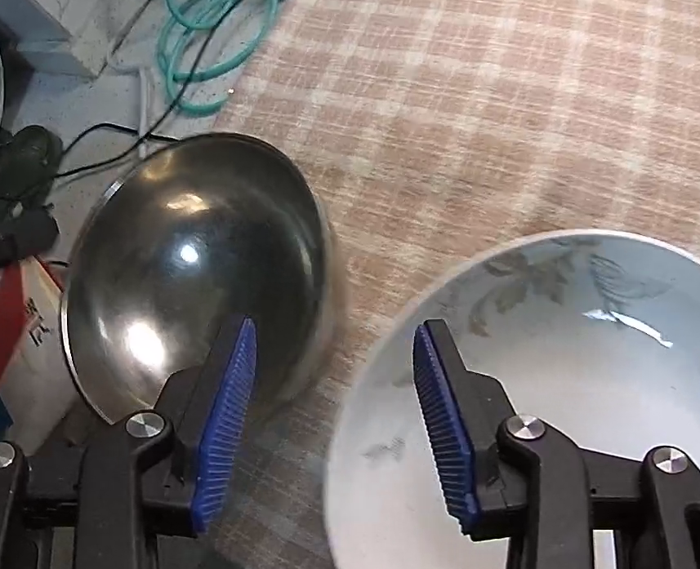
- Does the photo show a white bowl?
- yes
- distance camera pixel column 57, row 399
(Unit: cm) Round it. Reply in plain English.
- Pixel column 57, row 399 appears at a camera distance of 30 cm.
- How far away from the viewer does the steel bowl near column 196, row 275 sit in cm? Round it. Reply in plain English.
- Looking through the camera, the steel bowl near column 196, row 275 is about 23 cm away.
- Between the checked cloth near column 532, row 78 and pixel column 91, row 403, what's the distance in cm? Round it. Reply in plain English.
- Pixel column 91, row 403 lies at a distance from the checked cloth near column 532, row 78 of about 28 cm.
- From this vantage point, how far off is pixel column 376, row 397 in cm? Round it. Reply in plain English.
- Relative to the camera, pixel column 376, row 397 sits at a depth of 19 cm.
